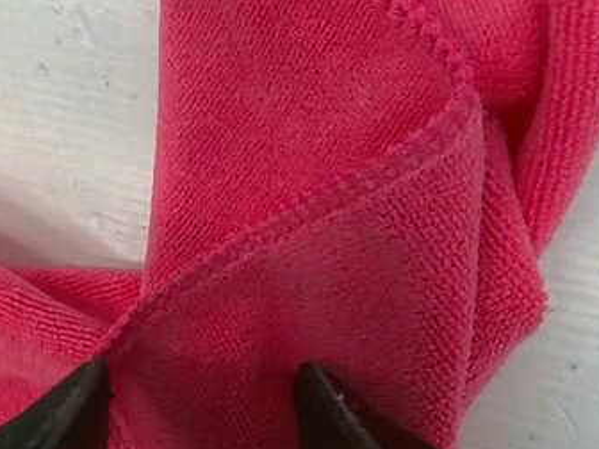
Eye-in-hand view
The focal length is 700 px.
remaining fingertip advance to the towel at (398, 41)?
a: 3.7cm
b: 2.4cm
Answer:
a
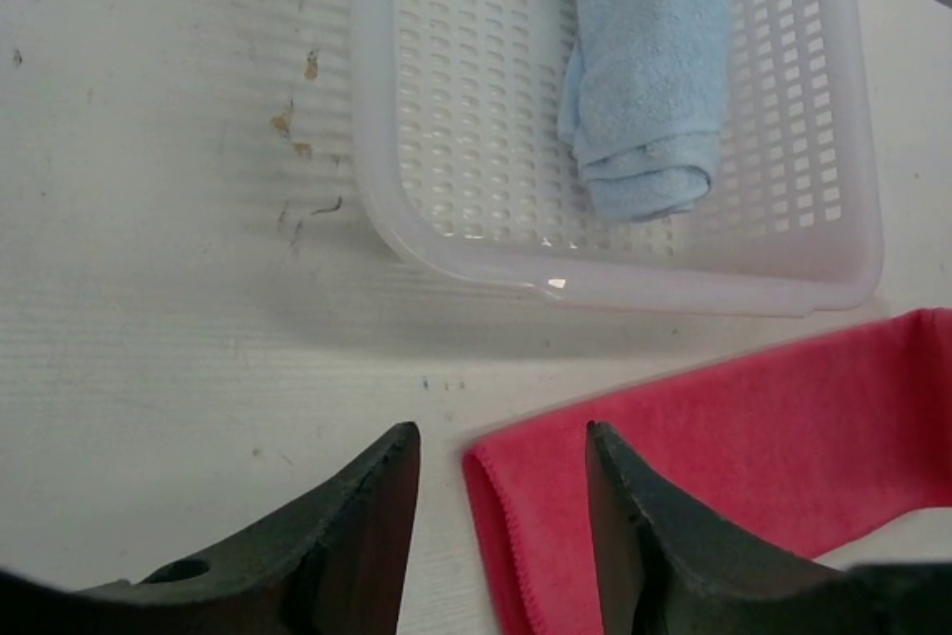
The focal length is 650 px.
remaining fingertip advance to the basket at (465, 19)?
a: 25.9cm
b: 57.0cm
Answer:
a
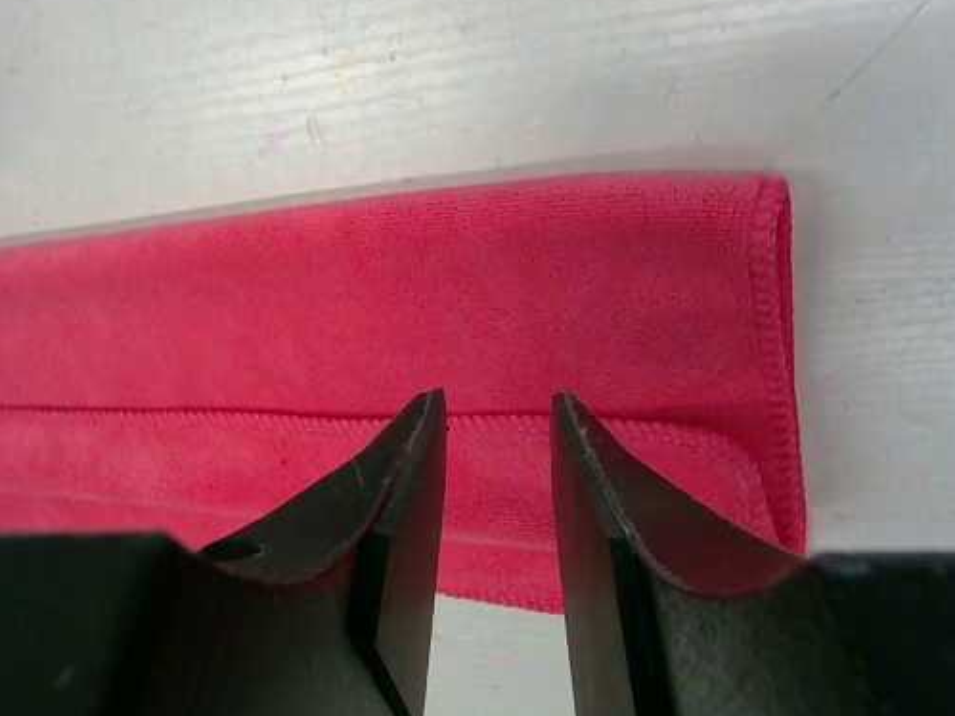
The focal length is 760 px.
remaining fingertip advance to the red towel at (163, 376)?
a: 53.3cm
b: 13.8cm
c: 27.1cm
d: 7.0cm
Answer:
d
